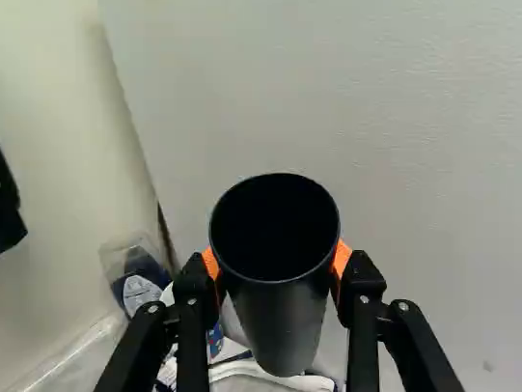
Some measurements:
What's the depth to the point at (472, 371)?
A: 872 millimeters B: 105 millimeters C: 213 millimeters D: 431 millimeters
C
the point at (362, 227) vs the point at (72, 161), which is further away
A: the point at (72, 161) B: the point at (362, 227)
A
Along the viewing direction, how far away is the point at (96, 183)?
A: 586 millimeters B: 394 millimeters
B
Can you tell how far the point at (54, 50) is from the camera?
A: 1376 millimeters B: 851 millimeters C: 325 millimeters D: 526 millimeters
C
Please tell me the depth of the point at (491, 146) as seen from the camera.
A: 269 millimeters B: 152 millimeters
B
